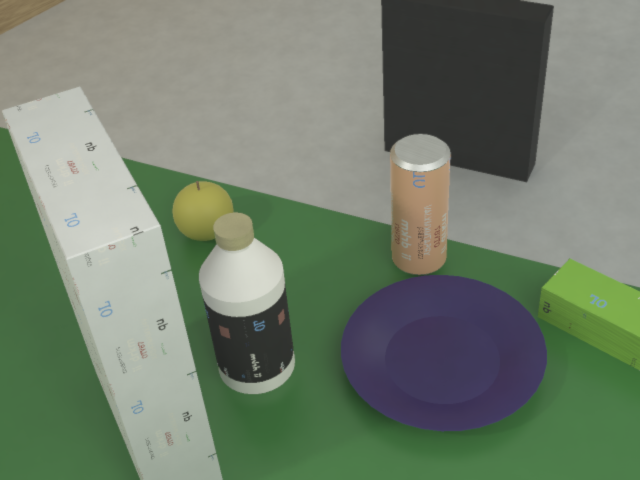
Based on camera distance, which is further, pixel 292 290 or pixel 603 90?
pixel 603 90

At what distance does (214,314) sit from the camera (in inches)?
28.76

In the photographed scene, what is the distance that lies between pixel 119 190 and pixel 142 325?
0.280 ft

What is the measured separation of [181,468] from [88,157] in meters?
0.24

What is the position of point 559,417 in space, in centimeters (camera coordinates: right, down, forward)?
(19.6, 14.5, 74.8)

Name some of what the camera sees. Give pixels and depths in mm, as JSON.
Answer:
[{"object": "bottle", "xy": [247, 308], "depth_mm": 715}, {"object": "plate", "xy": [443, 353], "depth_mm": 800}]

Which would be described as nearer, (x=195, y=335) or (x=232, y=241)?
(x=232, y=241)

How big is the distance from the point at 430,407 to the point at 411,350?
0.07 meters

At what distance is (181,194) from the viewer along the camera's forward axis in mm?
912

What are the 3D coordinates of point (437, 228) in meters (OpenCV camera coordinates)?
(0.108, -0.011, 0.839)

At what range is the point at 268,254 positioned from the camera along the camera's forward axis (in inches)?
28.51

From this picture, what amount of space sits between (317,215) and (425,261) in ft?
0.48

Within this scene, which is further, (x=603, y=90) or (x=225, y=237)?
(x=603, y=90)

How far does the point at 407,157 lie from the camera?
2.619 feet

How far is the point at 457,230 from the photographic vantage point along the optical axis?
2314 mm

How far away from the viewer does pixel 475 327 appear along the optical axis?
2.691 ft

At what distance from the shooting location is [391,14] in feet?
7.46

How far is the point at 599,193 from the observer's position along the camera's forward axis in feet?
7.82
